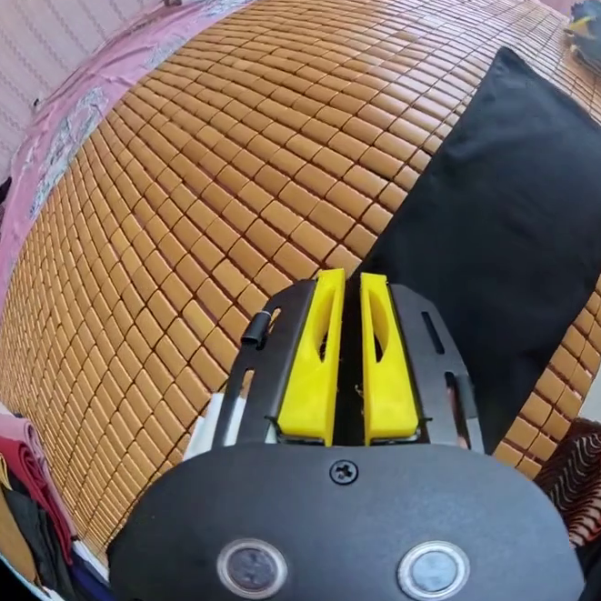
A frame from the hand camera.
Pixel (359, 65) and pixel (507, 292): which is further from the camera?
A) pixel (507, 292) B) pixel (359, 65)
Answer: B
How big is the depth gap between pixel (193, 205) and pixel (415, 124)?
A) 0.02 m B) 0.05 m C) 0.09 m D) 0.03 m
Answer: B
Give the depth of pixel (373, 50) relative to the camera.
A) 0.05 m B) 0.22 m C) 0.02 m D) 0.10 m
Answer: B
Is pixel (258, 301) farther from the camera than pixel (239, 487), or is it the other way around?
A) pixel (239, 487) B) pixel (258, 301)
Answer: B
